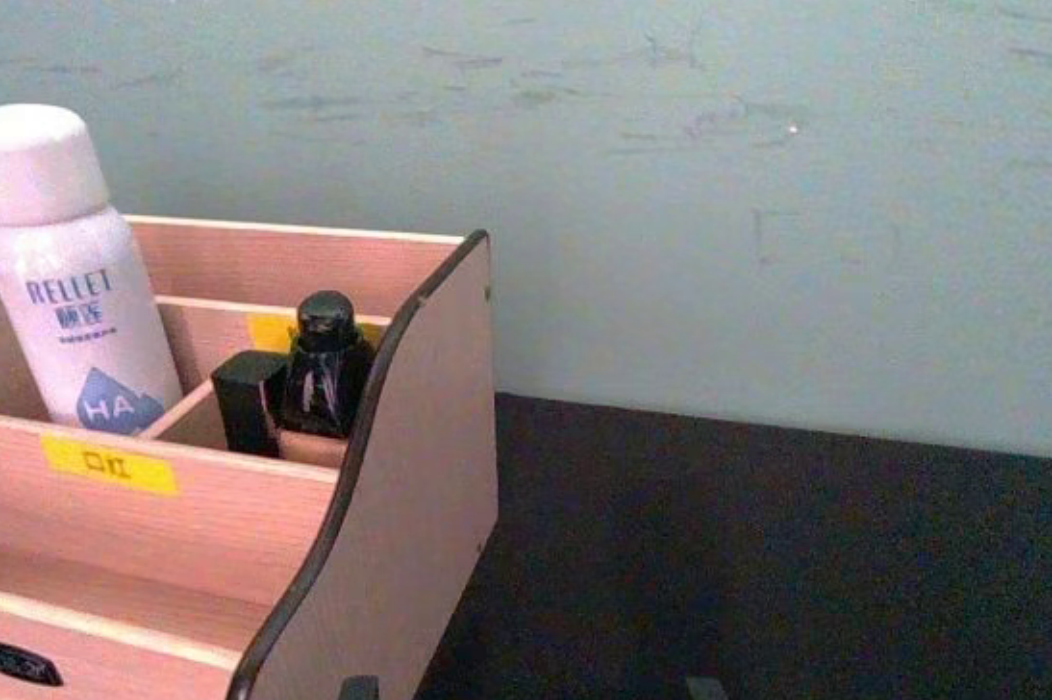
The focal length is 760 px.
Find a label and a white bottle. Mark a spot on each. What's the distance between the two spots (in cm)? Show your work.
Label: at (93, 460), depth ≈ 24.0 cm
White bottle: at (64, 258), depth ≈ 22.5 cm
Offset across the image ≈ 6.1 cm
Depth offset = 24.0 - 22.5 = 1.5 cm
Distance = √(offset across the image² + depth offset²) = √(6.1² + 1.5²) = 6.3 cm
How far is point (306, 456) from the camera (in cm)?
23.4
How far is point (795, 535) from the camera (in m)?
0.345
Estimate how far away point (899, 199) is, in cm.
34.5
